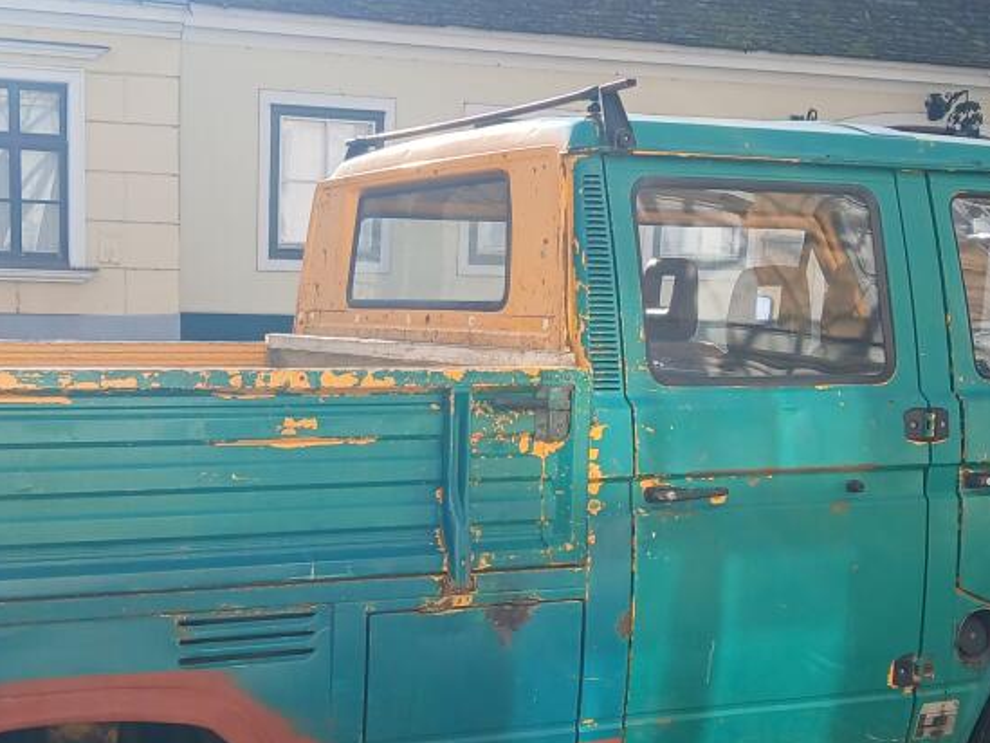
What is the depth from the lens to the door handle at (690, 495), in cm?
329.8
